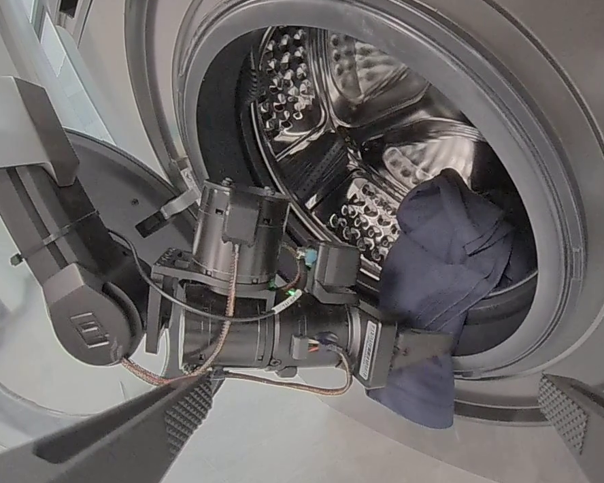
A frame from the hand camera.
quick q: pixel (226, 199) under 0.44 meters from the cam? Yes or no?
Yes
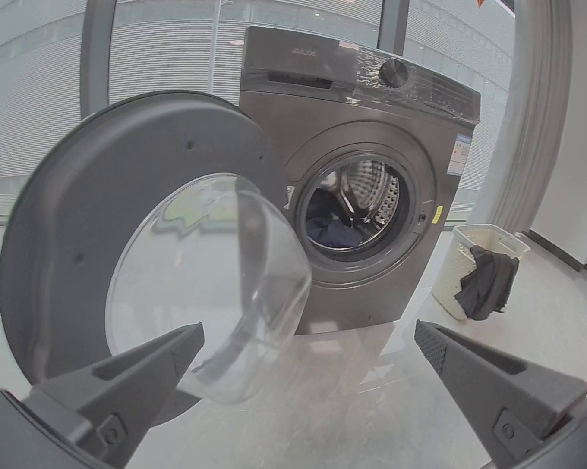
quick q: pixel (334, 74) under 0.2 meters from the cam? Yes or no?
No
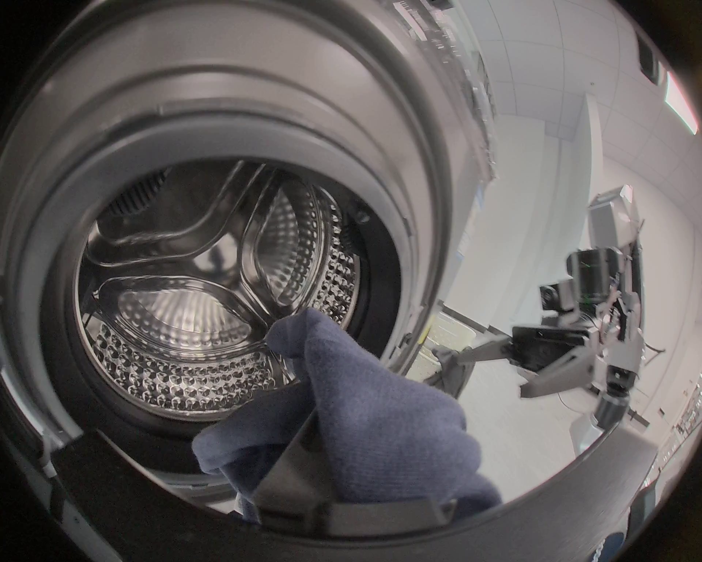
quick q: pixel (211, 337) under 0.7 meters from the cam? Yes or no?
Yes
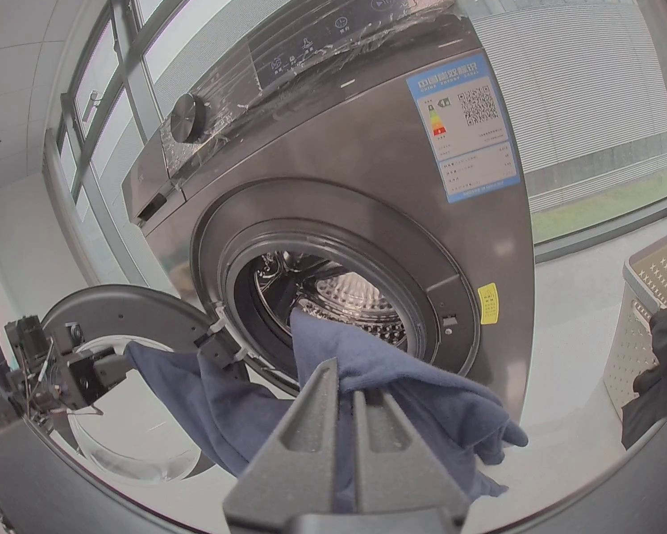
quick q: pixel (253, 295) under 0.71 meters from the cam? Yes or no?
Yes
